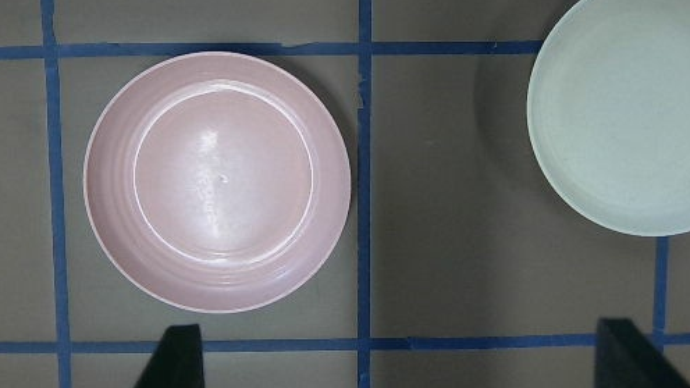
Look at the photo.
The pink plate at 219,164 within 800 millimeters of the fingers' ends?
Yep
